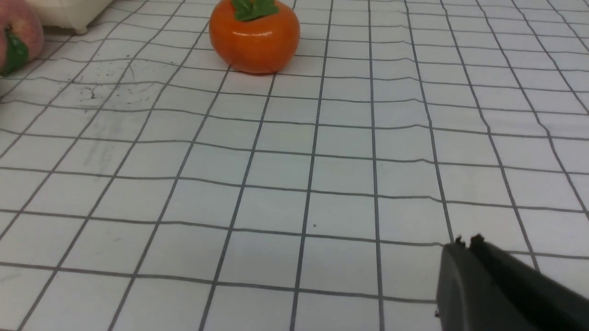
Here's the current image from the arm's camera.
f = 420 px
Estimate the true distance between the persimmon at column 253, row 38 and the point at column 539, row 51. I need it in centimetres. A rough figure will do.
Roughly 31 cm.
For the point at column 163, row 243 and the persimmon at column 253, row 38, which is farther from the camera?
The persimmon at column 253, row 38.
farther from camera: the point at column 228, row 51 than the point at column 262, row 238? (Y/N)
Y.
what is distance of the point at column 539, row 51 to the camera
I need it in centimetres. A rough figure will do.
Roughly 45 cm.
Estimate the camera's range to the point at column 411, row 145. I need it in centimetres. A rough figure will do.
Roughly 34 cm.
Check: the point at column 254, row 25 nearer than 30 cm to camera? (Y/N)
N.
Can you tell how far the point at column 113, row 49 is from the camera, in centimetres? A rough figure will do.
Roughly 45 cm.
